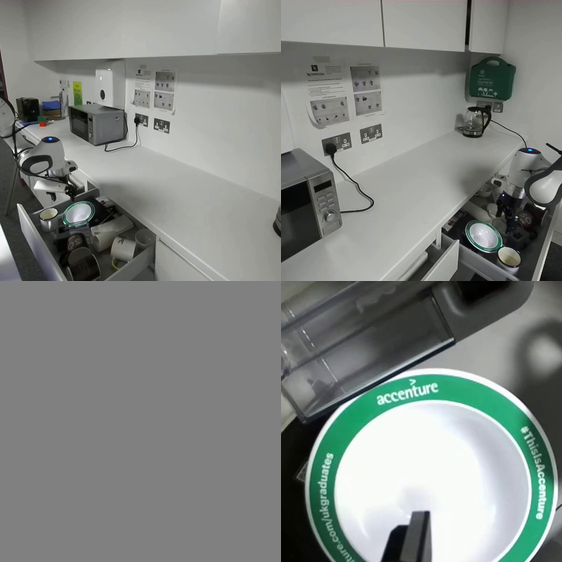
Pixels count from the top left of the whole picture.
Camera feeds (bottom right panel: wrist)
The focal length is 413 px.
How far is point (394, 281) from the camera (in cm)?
19.1
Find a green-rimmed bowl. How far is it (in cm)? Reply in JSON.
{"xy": [440, 483], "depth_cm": 28.6}
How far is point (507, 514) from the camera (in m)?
0.29
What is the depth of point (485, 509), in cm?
29.3
